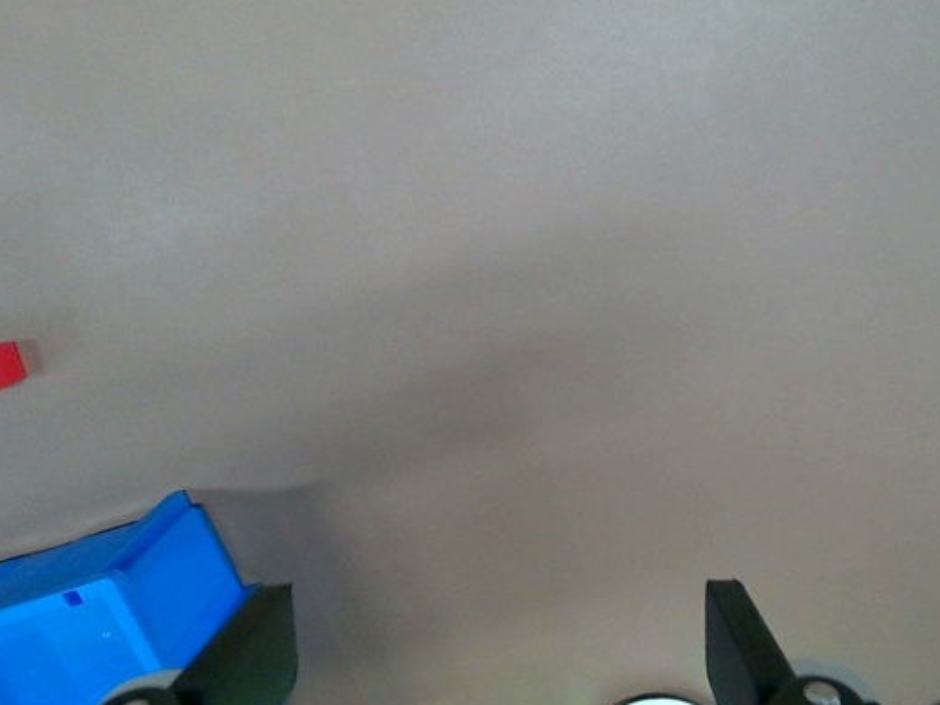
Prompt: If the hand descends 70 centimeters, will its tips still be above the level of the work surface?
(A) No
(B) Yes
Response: A

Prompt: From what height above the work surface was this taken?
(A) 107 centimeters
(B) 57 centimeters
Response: B

